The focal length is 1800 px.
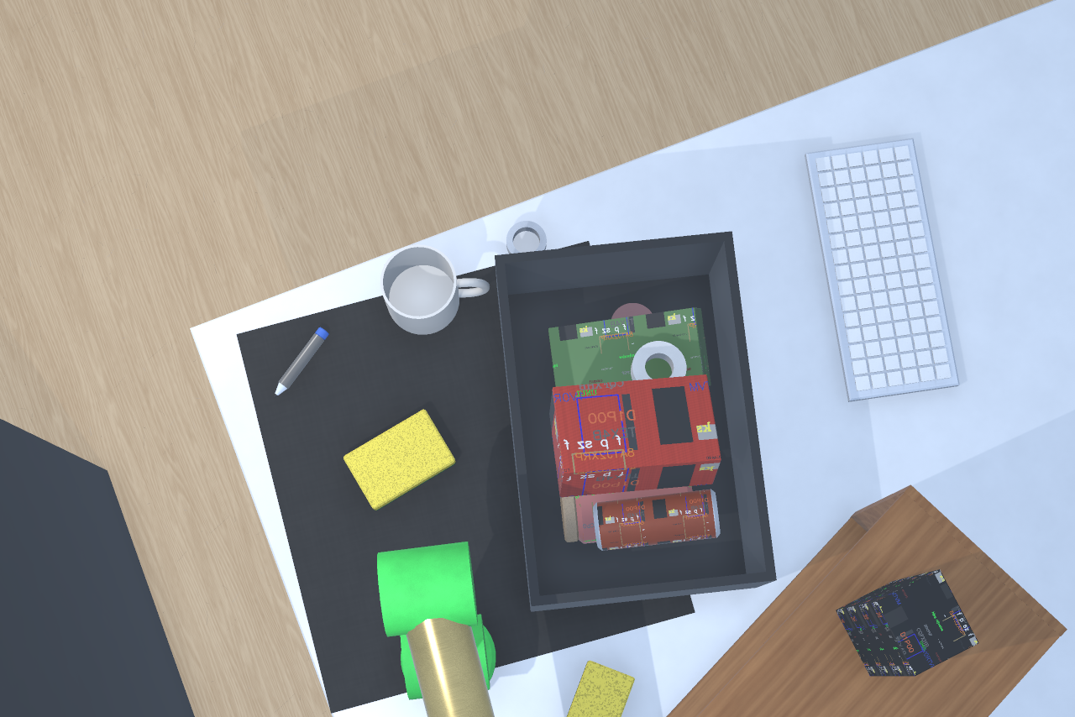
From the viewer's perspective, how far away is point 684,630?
6.743 ft

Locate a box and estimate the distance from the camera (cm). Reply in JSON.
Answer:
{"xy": [634, 436], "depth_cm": 189.1}

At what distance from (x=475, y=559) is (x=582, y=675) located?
0.587 feet

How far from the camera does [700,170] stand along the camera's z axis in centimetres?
214.9

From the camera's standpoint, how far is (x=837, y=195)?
2.13 meters

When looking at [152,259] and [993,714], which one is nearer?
[993,714]

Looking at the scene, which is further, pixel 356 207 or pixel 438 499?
pixel 356 207

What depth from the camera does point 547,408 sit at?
209.5 cm

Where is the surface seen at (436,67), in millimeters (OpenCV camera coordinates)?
(-163, -470, 2908)

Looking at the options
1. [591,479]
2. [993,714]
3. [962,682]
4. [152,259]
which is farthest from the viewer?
[152,259]

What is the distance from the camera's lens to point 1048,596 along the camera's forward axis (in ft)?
6.77

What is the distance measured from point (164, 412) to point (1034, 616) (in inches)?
59.29

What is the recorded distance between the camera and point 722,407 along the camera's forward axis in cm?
209.6

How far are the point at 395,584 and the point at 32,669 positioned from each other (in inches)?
18.93

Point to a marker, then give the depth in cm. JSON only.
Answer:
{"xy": [301, 360], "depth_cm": 209.1}

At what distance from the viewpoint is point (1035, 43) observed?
2.18 meters

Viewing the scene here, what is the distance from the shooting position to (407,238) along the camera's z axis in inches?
112.54

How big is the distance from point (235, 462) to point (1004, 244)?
1252 mm

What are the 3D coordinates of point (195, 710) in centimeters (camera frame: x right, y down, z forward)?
(-51.9, 53.4, 273.0)
